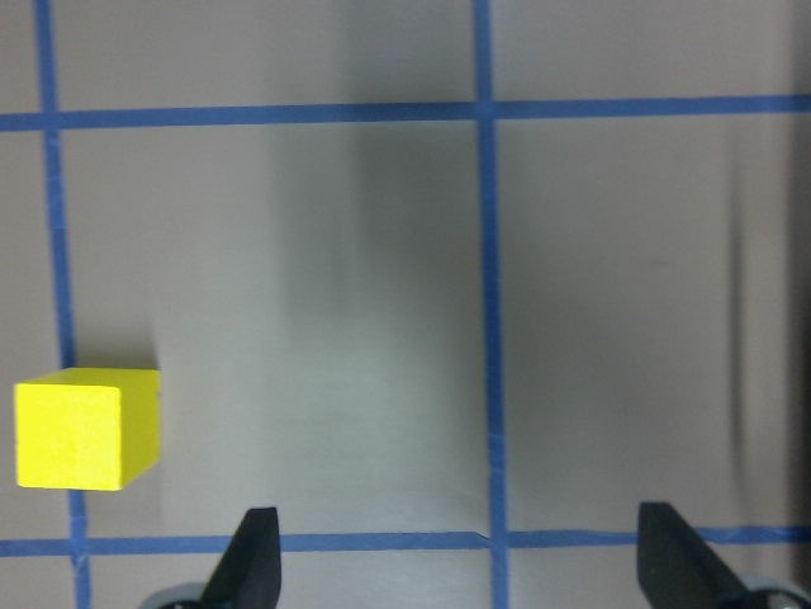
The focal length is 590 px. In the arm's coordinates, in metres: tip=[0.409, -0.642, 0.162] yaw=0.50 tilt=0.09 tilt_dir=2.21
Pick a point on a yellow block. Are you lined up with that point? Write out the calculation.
Yellow block: pixel (86, 428)
Going straight down, the gripper lands at: (435, 403)
Offset right in the picture ≈ -0.179 m
Offset up in the picture ≈ -0.005 m
Picture right, in the arm's axes = (cos(yaw), sin(yaw)) = (cos(0.50), sin(0.50)) = (0.878, 0.479)
Picture up, in the arm's axes = (-sin(yaw), cos(yaw)) = (-0.479, 0.878)
Move = offset right × picture right + offset up × picture up = -0.179 × (0.878, 0.479) + (-0.005) × (-0.479, 0.878) = (-0.155, -0.090) m
Goal = tip + move = (0.409, -0.642) + (-0.155, -0.090) = (0.254, -0.732) m
Distance to move = √((-0.155)² + (-0.090)²) = 0.179 m
Lined up (within 0.02 m)? 0.179 ≥ 0.02, so no
